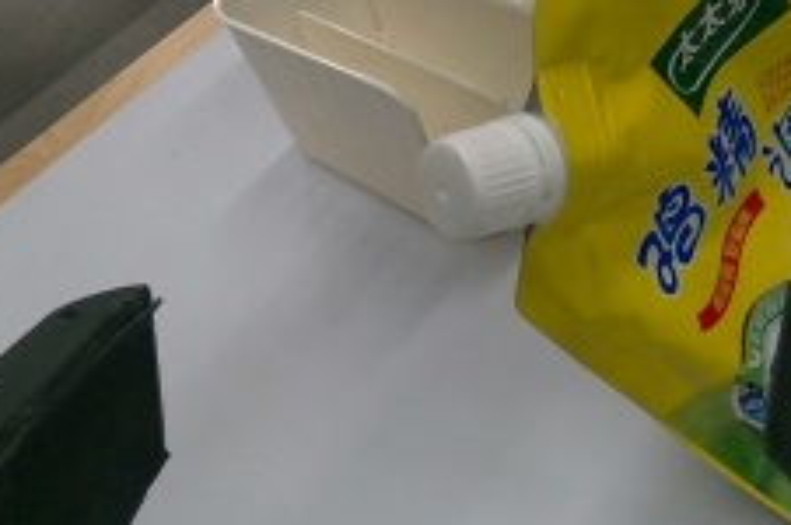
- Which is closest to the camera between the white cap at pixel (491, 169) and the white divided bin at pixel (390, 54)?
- The white cap
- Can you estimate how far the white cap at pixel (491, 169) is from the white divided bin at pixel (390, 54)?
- 8 inches
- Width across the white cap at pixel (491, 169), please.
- 1 inch
